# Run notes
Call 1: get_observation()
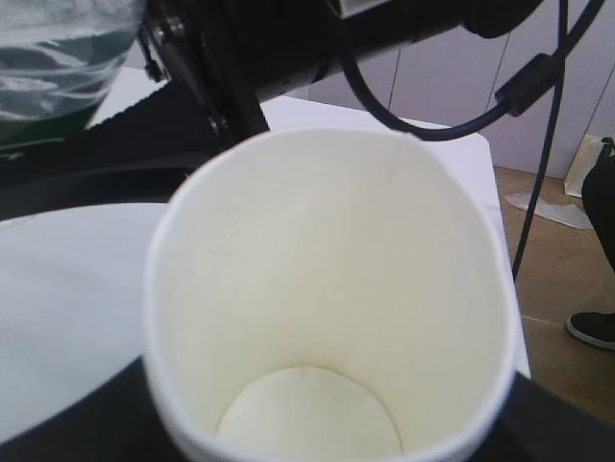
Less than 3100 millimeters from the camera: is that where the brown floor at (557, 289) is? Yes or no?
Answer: yes
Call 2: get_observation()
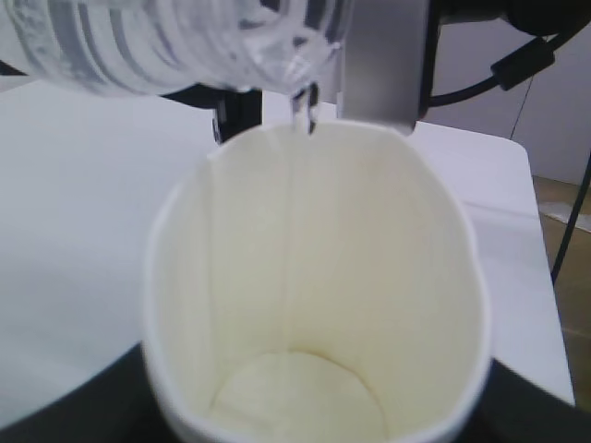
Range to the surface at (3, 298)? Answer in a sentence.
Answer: Measured from the camera, the surface at (3, 298) is 270 millimeters away.
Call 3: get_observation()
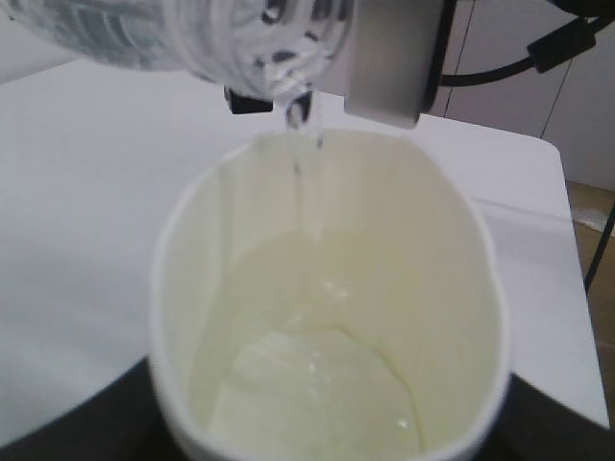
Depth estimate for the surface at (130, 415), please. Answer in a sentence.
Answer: The distance between the lens and the surface at (130, 415) is 72 millimeters.
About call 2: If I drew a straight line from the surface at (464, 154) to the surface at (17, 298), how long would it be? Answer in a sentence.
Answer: The surface at (464, 154) and the surface at (17, 298) are 438 millimeters apart.
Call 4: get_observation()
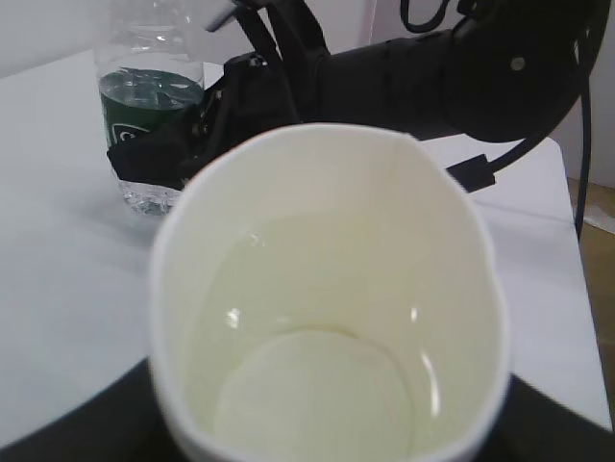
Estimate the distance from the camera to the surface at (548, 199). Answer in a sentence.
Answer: From where the picture was taken, the surface at (548, 199) is about 426 millimeters away.
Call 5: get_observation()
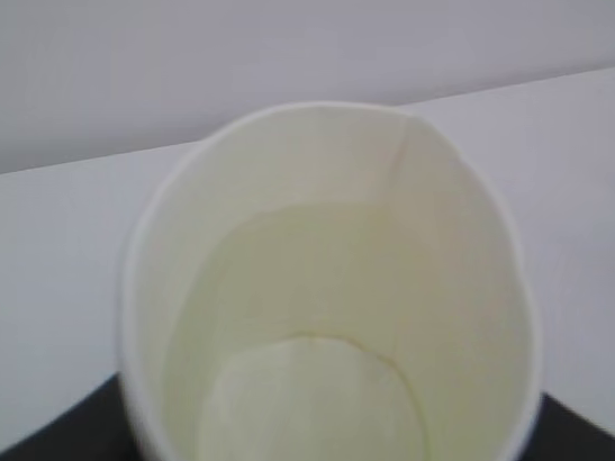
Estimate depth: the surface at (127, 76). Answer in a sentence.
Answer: The surface at (127, 76) is at a depth of 389 millimeters.
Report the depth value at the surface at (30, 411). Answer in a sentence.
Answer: The distance from the camera to the surface at (30, 411) comes out to 228 millimeters.
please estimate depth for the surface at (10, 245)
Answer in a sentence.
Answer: The surface at (10, 245) has a depth from the camera of 309 millimeters.
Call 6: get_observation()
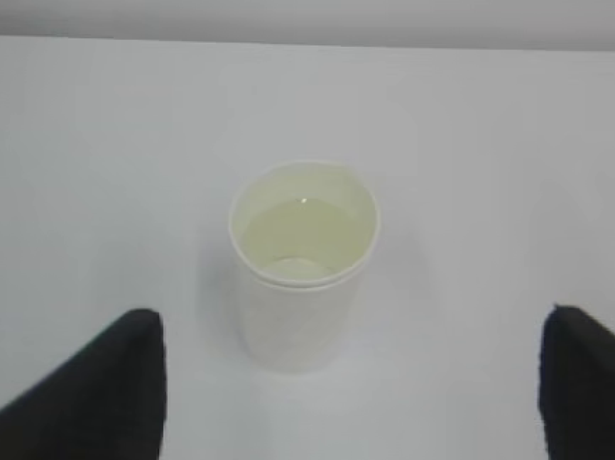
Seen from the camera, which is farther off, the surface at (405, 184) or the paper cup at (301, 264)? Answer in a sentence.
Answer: Of the pair the surface at (405, 184) and the paper cup at (301, 264), the one farther out is the surface at (405, 184).
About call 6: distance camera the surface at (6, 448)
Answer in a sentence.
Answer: Seen from the camera, the surface at (6, 448) lies at a depth of 81 millimeters.
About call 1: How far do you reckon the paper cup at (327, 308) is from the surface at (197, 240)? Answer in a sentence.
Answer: The Euclidean distance from the paper cup at (327, 308) to the surface at (197, 240) measures 52 millimeters.
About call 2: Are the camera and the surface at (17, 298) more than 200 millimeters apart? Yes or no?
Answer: yes
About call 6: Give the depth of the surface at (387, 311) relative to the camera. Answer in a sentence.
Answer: The scene depth at the surface at (387, 311) is 391 millimeters.
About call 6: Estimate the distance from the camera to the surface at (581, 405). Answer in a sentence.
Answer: Measured from the camera, the surface at (581, 405) is 102 millimeters away.
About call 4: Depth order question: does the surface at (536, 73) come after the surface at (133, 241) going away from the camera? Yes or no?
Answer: no
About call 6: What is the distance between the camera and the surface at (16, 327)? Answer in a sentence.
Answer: Looking through the camera, the surface at (16, 327) is about 369 millimeters away.
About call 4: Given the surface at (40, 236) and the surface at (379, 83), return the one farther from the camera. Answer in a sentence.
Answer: Measured from the camera, the farther of the surface at (40, 236) and the surface at (379, 83) is the surface at (40, 236).
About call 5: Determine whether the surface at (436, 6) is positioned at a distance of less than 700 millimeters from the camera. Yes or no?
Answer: yes
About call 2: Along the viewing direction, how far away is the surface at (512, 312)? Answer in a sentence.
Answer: The estimated depth of the surface at (512, 312) from the camera is 306 millimeters.
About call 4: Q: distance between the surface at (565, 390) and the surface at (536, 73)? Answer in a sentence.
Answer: The surface at (536, 73) lies at a distance from the surface at (565, 390) of about 166 millimeters.
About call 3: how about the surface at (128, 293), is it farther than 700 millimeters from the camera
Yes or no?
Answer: no
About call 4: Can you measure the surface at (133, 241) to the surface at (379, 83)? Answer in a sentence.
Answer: The estimated distance from the surface at (379, 83) to the surface at (133, 241) is 189 millimeters.
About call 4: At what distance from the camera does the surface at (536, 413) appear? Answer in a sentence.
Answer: Relative to the camera, the surface at (536, 413) sits at a depth of 73 millimeters.
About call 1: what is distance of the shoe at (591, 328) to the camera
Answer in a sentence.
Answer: The scene depth at the shoe at (591, 328) is 1325 millimeters.
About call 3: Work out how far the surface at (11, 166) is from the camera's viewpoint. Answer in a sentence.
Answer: The surface at (11, 166) lies at roughly 390 millimeters from the camera.
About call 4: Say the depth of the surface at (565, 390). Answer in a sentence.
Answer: The camera sees the surface at (565, 390) at a depth of 256 millimeters.
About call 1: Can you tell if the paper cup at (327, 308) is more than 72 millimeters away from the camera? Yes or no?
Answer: yes
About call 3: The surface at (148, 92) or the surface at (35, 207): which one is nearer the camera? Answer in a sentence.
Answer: The surface at (148, 92) and the surface at (35, 207) differ in depth, and the closer of them is the surface at (35, 207).
